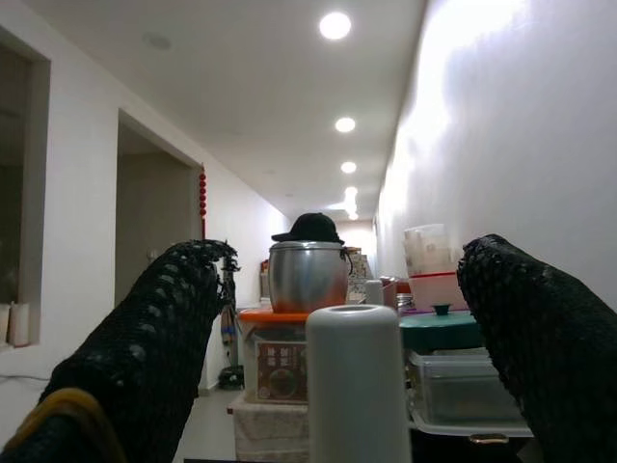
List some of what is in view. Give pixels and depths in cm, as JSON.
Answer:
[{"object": "steel pot", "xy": [309, 275], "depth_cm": 129.9}]

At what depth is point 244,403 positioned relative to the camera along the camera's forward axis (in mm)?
1234

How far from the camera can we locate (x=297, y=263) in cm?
130.9

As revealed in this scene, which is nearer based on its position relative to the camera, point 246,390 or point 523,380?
point 523,380

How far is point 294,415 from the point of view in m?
1.162

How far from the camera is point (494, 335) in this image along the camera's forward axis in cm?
8.2

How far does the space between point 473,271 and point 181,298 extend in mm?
64

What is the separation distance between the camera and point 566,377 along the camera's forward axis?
6.4 cm

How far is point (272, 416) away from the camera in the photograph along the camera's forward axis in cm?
117.5

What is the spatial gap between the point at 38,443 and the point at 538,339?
0.323 feet

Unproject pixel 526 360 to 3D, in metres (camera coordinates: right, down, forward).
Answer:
(0.041, 0.025, 0.073)

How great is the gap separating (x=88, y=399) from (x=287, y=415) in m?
1.203

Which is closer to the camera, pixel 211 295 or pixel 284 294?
pixel 211 295

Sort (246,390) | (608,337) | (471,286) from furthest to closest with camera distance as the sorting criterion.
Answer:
(246,390) → (471,286) → (608,337)

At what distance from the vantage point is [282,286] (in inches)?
52.36

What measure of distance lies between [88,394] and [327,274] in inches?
48.77

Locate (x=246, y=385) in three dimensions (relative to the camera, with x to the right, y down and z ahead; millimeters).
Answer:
(-189, 503, 1255)

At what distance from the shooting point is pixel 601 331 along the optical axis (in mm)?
62
